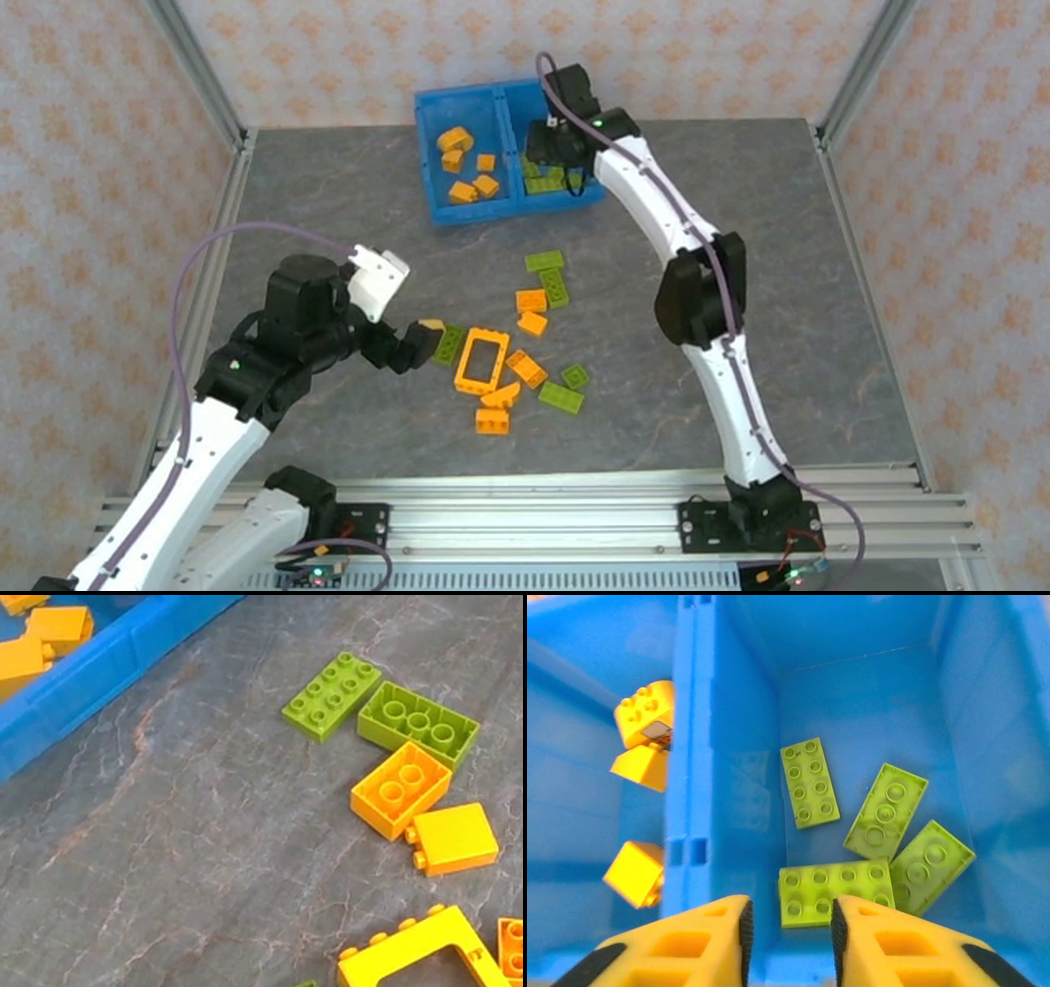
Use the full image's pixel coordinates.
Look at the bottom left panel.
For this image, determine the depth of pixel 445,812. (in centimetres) 34.4 cm
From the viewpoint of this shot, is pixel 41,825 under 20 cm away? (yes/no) no
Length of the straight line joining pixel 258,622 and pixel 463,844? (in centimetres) 22.2 cm
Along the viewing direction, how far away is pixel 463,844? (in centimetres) 33.3 cm
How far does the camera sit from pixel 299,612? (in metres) 0.464 m
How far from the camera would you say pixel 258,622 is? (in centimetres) 46.2 cm
